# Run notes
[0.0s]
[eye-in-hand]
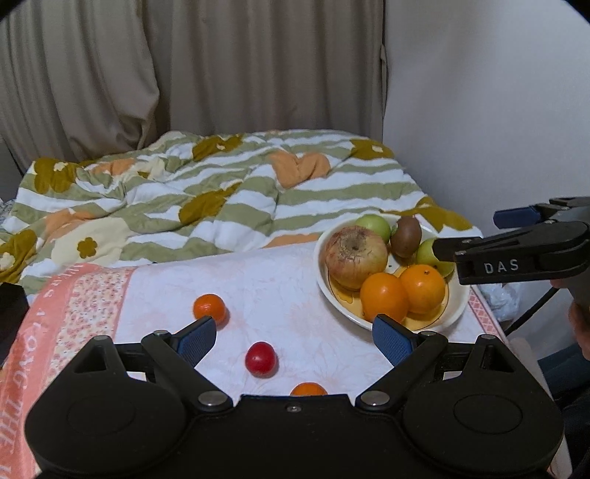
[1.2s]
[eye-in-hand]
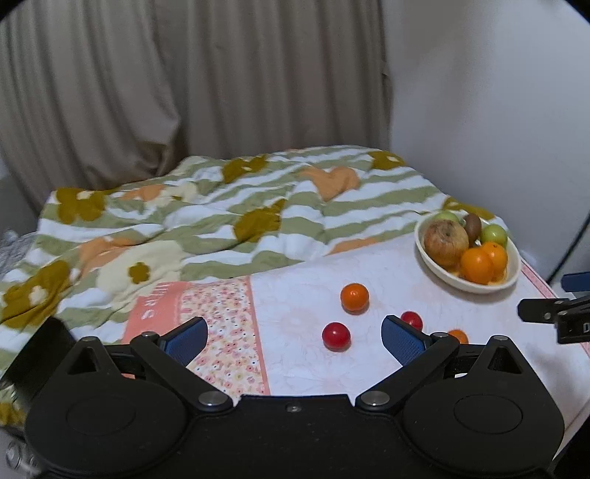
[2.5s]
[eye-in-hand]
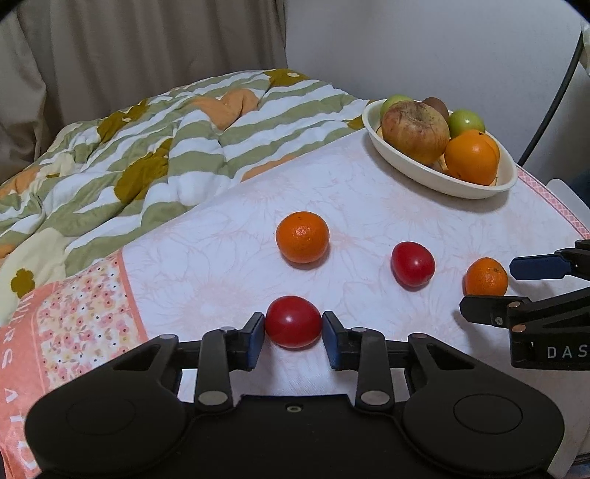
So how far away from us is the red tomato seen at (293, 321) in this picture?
5.7 inches

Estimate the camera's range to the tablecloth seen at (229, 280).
7.6 inches

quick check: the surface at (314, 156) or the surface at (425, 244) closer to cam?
the surface at (425, 244)

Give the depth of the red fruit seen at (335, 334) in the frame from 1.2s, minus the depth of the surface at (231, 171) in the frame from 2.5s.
-10.3 inches

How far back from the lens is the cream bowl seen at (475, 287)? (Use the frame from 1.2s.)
12.6 inches

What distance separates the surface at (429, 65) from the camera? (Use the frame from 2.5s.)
25.1 inches

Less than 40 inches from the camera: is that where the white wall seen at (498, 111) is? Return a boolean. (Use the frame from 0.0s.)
true

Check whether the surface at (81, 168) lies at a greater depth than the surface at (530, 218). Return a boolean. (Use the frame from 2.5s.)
true

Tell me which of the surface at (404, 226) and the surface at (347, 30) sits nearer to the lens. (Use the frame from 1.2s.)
the surface at (404, 226)

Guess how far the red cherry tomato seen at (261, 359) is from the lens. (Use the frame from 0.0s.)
9.7 inches

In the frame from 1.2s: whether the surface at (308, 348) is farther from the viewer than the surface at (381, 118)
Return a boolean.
false

